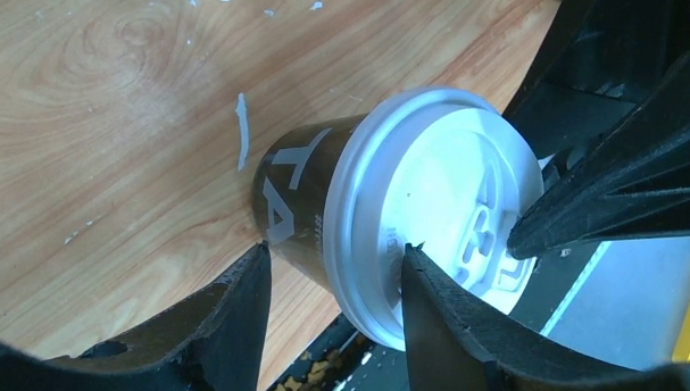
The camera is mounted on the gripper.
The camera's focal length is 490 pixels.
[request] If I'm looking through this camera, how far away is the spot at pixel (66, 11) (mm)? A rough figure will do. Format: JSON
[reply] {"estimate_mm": 174}
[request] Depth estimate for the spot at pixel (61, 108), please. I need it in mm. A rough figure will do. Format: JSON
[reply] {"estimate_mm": 177}
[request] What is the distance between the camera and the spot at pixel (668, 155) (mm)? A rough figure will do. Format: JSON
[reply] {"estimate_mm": 140}
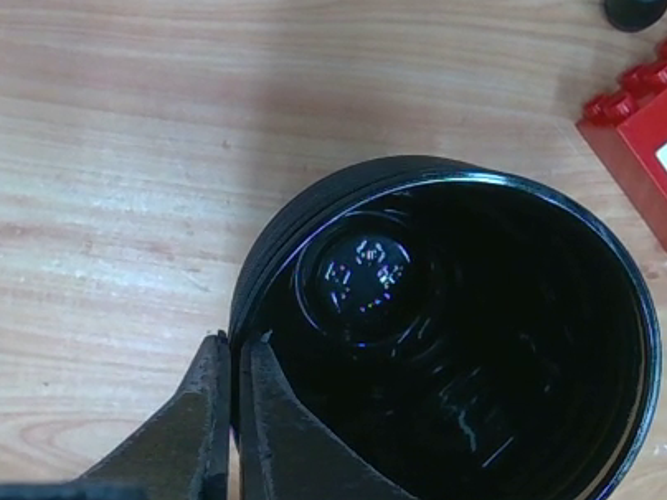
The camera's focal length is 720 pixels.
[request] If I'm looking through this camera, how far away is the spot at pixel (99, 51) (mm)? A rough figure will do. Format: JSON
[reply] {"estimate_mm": 251}
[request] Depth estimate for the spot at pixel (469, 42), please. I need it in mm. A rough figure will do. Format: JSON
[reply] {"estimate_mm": 265}
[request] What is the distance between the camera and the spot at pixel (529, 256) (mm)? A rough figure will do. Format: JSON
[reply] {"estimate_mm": 175}
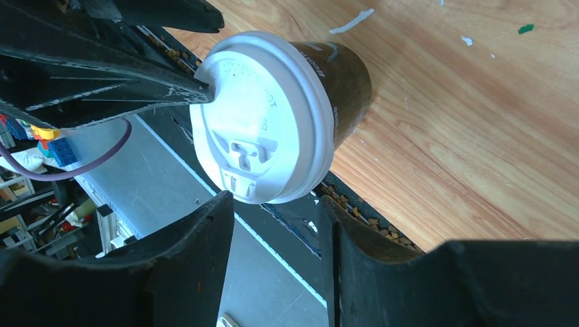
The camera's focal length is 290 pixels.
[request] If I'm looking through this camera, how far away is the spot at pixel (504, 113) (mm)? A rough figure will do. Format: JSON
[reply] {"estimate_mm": 165}
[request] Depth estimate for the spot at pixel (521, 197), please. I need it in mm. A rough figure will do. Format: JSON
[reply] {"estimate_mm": 178}
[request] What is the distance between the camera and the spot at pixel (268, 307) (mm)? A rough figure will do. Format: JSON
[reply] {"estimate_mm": 435}
